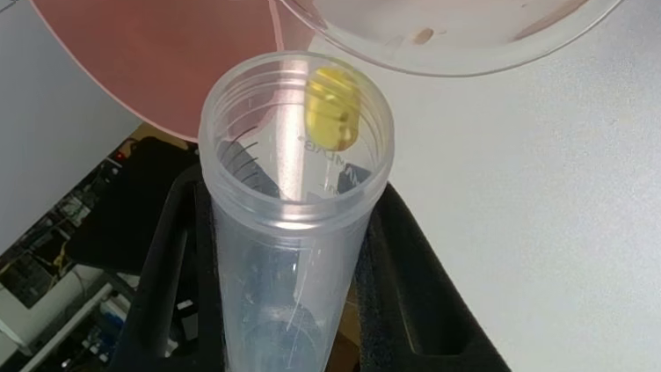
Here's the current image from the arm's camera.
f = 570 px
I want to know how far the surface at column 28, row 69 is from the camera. Close to 44.4 centimetres.
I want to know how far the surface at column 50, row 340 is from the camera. Close to 239.7 centimetres.
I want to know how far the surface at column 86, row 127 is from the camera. Close to 62.7 centimetres.
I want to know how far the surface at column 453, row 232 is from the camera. Close to 33.2 centimetres.
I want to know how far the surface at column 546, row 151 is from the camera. Close to 25.9 centimetres.
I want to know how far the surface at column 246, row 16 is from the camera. Close to 26.5 centimetres.
